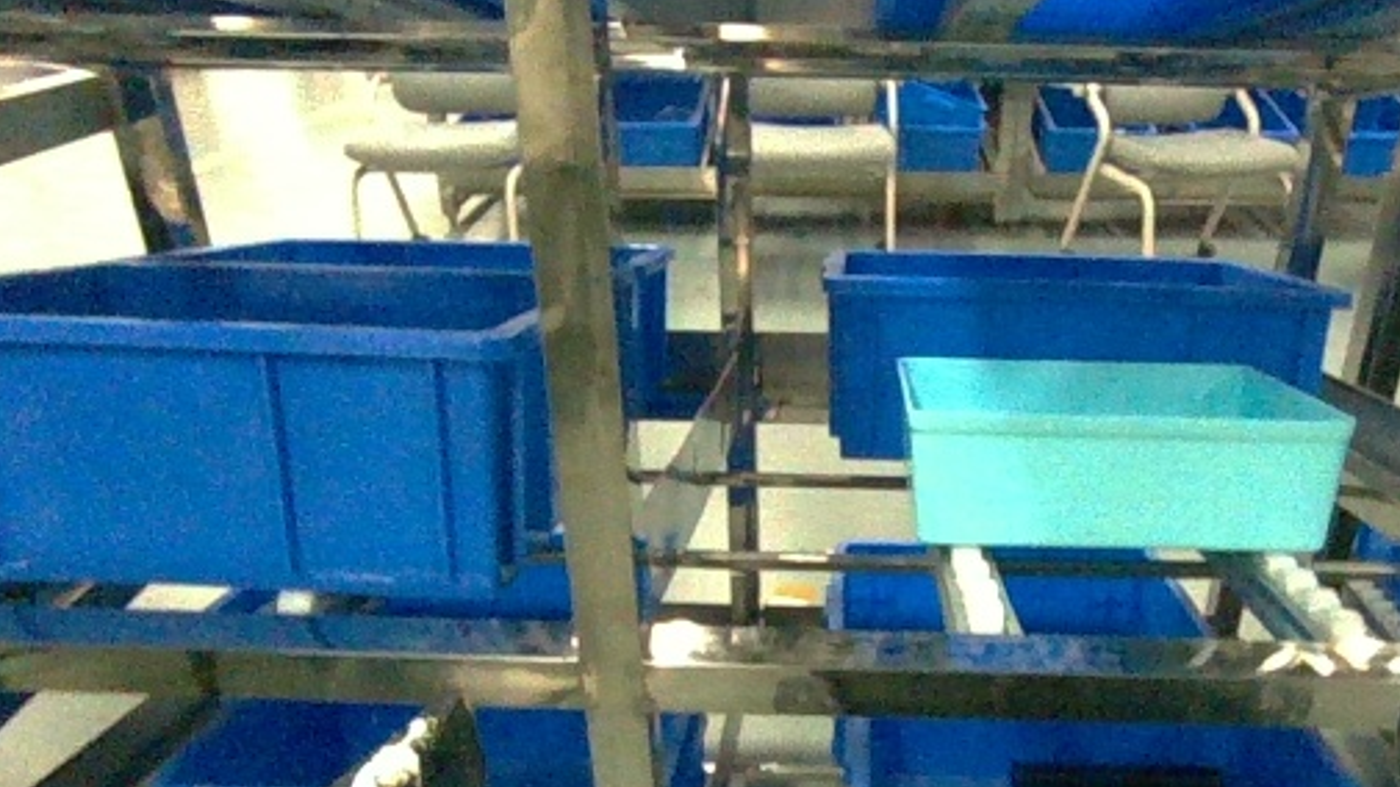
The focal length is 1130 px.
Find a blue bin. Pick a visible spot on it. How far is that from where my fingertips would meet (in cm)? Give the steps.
Where the fingertips would meet: at (948, 731), depth ≈ 10.0 cm
Blue bin: at (919, 303), depth ≈ 103.2 cm
Ahead = object depth - fingertip depth = 103.2 - 10.0 = 93.2 cm
Right of the fingertips ≈ 5.4 cm
Down from the fingertips ≈ -18.4 cm
Straight-line distance = √(ahead² + right² + down²) = √(93.2² + 5.4² + (-18.4)²) = 95.2 cm
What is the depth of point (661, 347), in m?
1.336
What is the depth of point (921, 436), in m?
0.809
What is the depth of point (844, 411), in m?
1.070
